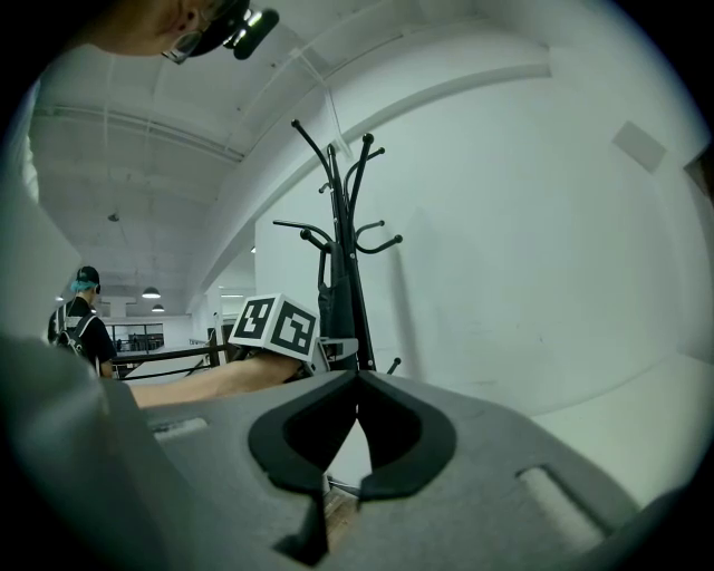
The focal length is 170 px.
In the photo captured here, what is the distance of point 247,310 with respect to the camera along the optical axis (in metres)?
0.184

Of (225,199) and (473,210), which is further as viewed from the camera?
(225,199)

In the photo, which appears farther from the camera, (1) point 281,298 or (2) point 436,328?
(2) point 436,328

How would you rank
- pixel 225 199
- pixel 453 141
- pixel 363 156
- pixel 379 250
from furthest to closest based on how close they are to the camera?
pixel 225 199 > pixel 453 141 > pixel 379 250 > pixel 363 156

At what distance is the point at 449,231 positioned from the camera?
21.48 inches

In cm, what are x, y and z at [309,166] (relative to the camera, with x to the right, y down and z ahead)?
(-32.6, -80.6, 98.5)

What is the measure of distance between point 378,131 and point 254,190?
1346 millimetres

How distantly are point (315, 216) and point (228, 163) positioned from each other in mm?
2400

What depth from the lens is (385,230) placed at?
0.682 metres

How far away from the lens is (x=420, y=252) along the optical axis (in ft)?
1.977

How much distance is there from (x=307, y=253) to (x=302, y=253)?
0.043 metres

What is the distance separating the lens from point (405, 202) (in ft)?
2.092

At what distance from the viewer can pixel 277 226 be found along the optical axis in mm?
1164

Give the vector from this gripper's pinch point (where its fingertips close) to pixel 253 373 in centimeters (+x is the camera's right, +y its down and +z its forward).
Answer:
(-11.0, 4.6, 5.3)

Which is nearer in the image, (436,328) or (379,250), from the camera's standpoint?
(379,250)

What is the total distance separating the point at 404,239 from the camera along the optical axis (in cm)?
63.7

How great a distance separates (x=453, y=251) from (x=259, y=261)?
137.9 centimetres

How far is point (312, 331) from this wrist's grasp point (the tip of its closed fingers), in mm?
109

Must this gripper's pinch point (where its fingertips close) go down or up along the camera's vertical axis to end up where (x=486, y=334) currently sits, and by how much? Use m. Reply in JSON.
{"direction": "down", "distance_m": 0.107}

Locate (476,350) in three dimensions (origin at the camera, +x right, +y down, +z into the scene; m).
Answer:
(0.397, 0.219, 0.472)

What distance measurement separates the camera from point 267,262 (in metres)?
1.209

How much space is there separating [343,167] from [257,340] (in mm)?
995

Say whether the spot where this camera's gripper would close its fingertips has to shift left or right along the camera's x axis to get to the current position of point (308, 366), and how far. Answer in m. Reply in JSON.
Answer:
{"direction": "left", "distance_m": 0.051}

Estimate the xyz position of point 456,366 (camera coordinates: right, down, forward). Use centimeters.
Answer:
(34.4, 28.2, 50.3)

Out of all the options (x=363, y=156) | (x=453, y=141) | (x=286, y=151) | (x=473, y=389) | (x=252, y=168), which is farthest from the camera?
(x=252, y=168)

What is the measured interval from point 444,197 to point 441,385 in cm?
69.3

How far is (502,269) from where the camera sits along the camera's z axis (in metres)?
0.444
